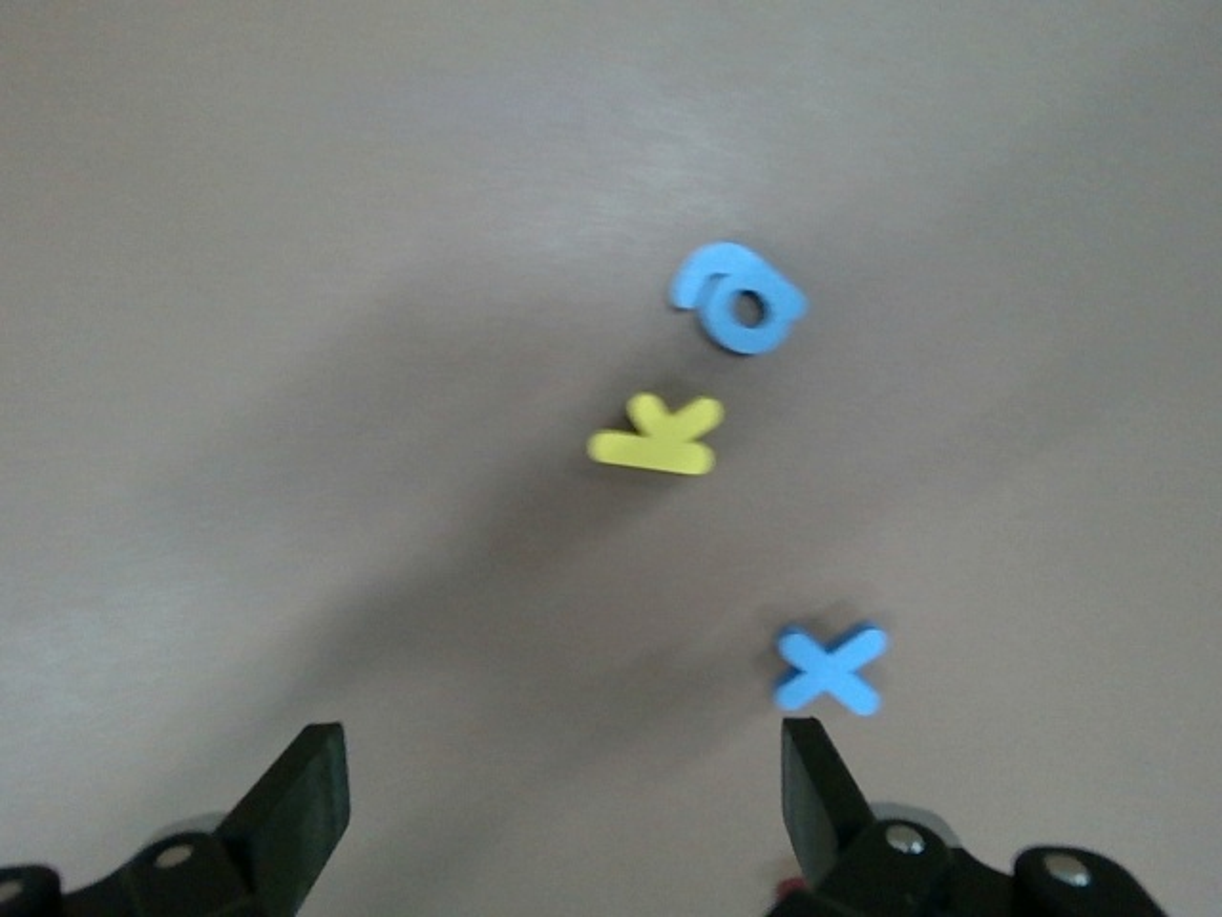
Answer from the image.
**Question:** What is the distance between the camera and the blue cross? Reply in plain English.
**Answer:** It's 22.2 centimeters away.

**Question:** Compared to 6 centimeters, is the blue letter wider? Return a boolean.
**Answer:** false

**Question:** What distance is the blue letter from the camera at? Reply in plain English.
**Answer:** It's roughly 20.5 centimeters from the lens.

